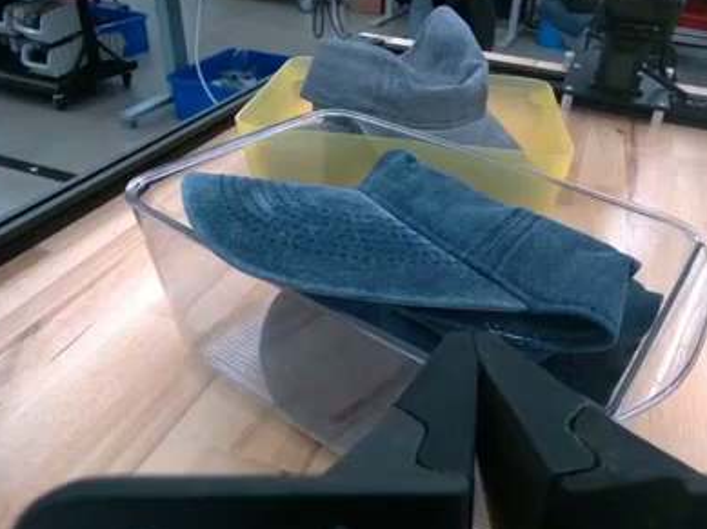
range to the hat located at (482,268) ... 0.23 m
